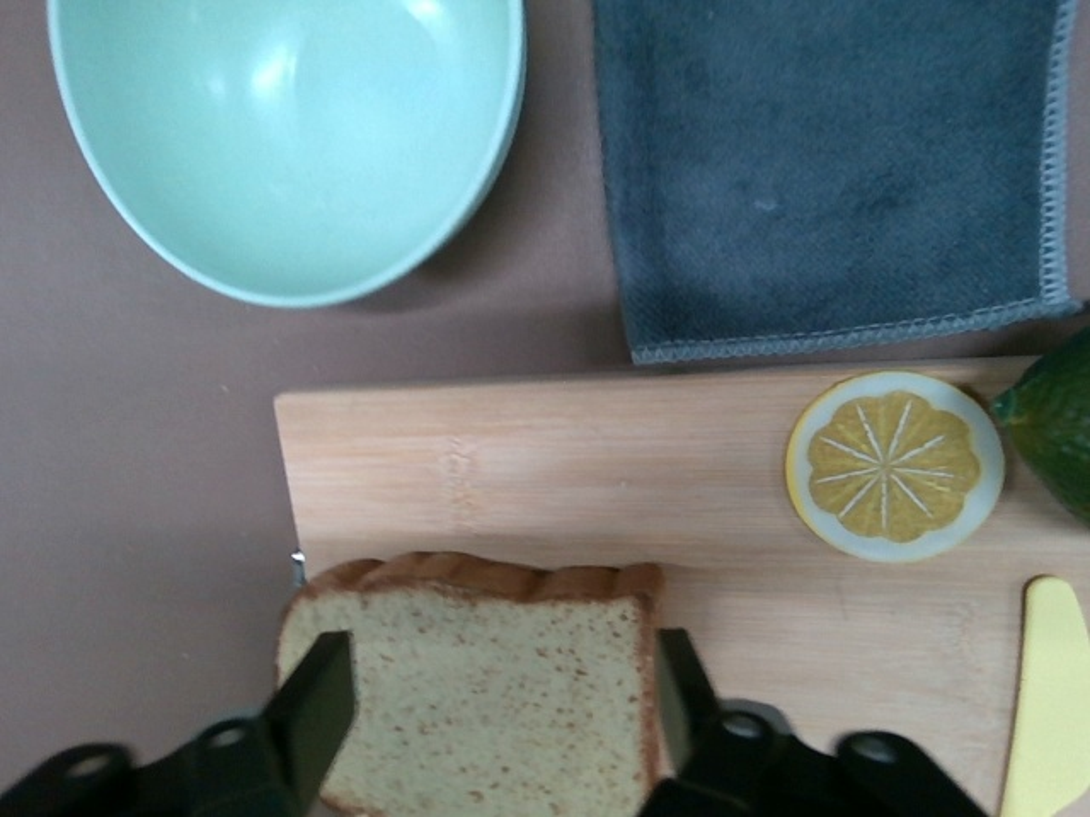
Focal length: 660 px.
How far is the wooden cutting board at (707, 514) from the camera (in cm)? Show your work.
Actual size ≈ 22.5 cm
Edges: (350, 390), (1019, 623)
Size in pixels = √((1019 − 350)² + (623 − 390)²) = 708 px
Distance = focal length × actual size ÷ size in pixels = 660 × 22.5 ÷ 708 = 21.0 cm
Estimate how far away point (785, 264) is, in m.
0.196
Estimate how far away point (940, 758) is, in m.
0.212
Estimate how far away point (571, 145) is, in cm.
20.4
